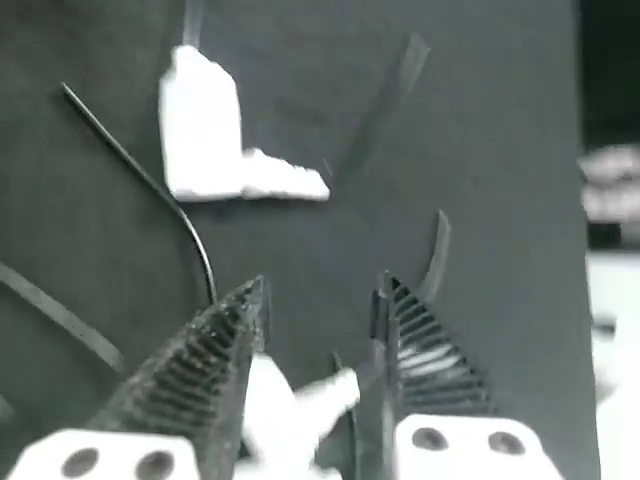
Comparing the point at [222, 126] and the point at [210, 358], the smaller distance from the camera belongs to the point at [210, 358].
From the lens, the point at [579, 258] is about 38.5 cm away.
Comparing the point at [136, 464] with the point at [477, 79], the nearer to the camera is the point at [136, 464].
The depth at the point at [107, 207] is 18.0 cm.
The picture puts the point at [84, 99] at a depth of 17.4 cm.
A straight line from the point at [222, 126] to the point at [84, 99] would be 5.2 cm long.
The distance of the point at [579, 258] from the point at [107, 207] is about 36.9 cm.
